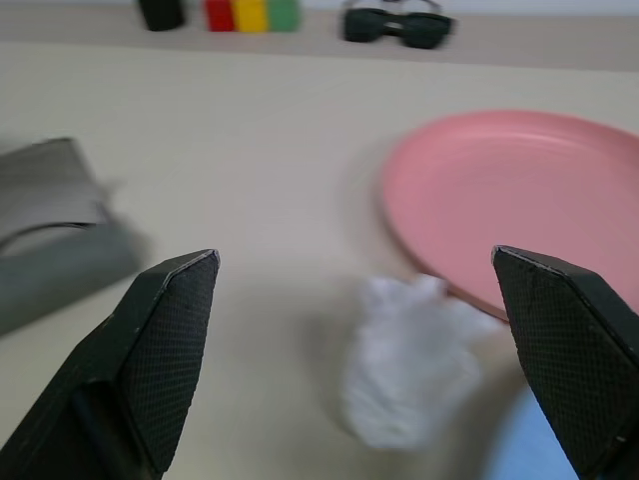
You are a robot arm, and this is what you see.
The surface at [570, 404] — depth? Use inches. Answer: 3
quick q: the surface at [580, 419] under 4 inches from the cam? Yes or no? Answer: yes
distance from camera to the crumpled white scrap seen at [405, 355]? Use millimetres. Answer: 163
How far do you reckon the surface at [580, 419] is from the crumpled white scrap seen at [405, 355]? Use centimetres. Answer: 10
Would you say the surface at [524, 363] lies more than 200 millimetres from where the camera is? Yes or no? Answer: no
